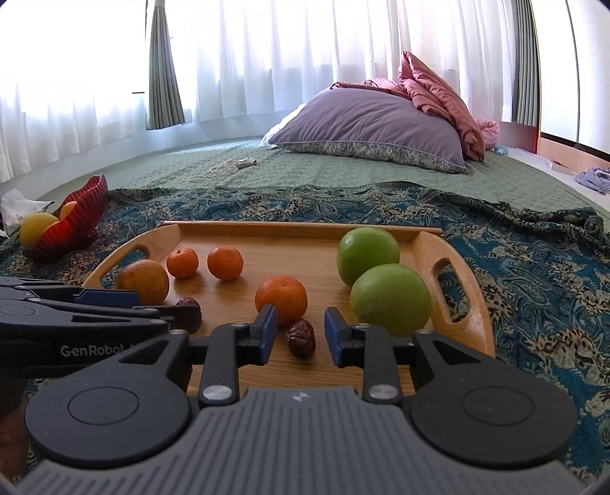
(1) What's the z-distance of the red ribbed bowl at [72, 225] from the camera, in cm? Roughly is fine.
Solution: Roughly 33 cm.
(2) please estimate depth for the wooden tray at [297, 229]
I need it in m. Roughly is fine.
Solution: Roughly 0.34 m.
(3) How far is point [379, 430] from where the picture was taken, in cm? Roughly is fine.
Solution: Roughly 4 cm.
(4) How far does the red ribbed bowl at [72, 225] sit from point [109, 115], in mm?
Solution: Roughly 1225 mm.
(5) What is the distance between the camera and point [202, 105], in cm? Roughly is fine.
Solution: Roughly 153 cm.
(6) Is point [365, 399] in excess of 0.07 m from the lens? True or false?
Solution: False.
